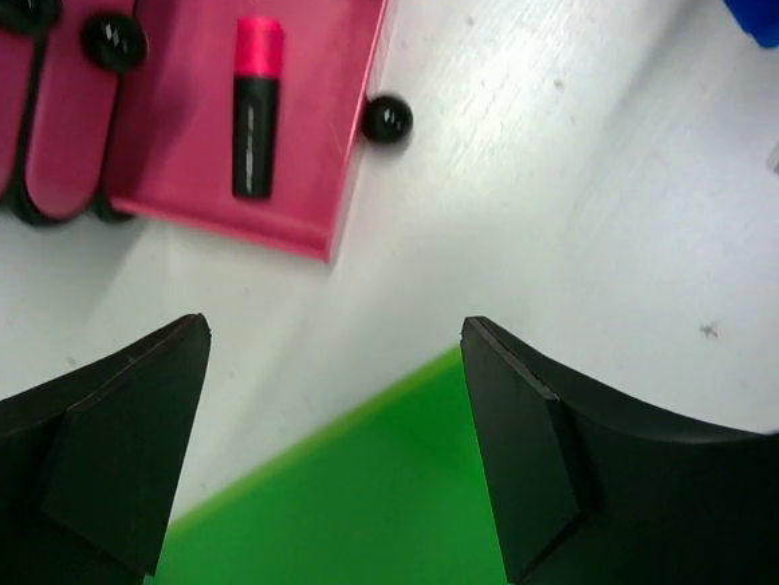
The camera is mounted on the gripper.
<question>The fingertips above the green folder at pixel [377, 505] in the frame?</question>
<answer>Yes.</answer>
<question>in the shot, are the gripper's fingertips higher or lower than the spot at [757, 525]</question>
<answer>Higher.</answer>
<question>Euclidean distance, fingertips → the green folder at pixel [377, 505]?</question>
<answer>About 24 cm.</answer>
